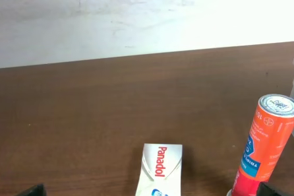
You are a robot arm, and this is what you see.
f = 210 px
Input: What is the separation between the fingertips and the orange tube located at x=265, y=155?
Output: The orange tube located at x=265, y=155 is 11.5 centimetres away.
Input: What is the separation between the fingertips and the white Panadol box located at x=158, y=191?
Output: The white Panadol box located at x=158, y=191 is 13.8 centimetres away.
